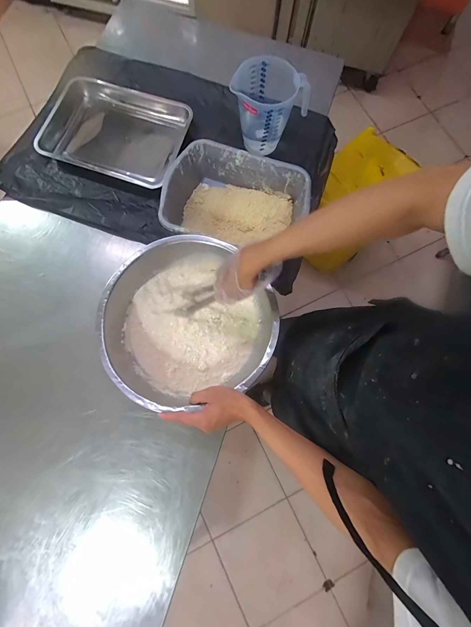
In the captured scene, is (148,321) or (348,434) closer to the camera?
(348,434)

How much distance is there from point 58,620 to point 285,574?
1.186 metres

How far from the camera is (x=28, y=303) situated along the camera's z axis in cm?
72.0

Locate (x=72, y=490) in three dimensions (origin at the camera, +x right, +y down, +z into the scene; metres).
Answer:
(-0.372, 0.404, 0.621)

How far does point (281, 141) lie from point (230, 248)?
1.504 ft

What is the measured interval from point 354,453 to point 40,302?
31.33 inches

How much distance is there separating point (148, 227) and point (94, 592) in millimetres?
844

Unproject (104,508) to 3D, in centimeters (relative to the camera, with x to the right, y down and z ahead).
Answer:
(-29.8, 44.2, 61.8)

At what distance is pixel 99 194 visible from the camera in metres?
0.777

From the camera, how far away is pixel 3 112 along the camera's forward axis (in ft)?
6.125

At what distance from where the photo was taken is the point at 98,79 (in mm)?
828

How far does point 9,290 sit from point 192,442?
2.053 ft

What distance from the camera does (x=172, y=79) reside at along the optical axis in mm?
854

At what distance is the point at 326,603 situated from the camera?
1303 millimetres

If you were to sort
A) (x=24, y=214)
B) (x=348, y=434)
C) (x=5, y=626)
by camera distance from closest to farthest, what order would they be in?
(x=348, y=434) < (x=5, y=626) < (x=24, y=214)

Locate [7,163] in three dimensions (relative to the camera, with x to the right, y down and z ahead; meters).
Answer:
(-0.652, -0.428, 0.773)

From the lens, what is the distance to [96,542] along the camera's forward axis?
23.71 inches

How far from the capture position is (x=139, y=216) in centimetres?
75.6

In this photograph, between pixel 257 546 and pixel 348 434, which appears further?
pixel 257 546

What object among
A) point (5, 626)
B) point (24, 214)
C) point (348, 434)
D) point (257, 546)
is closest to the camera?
point (348, 434)

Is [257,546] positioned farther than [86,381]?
Yes

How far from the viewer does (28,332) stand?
695 mm

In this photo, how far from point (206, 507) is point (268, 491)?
0.317 metres
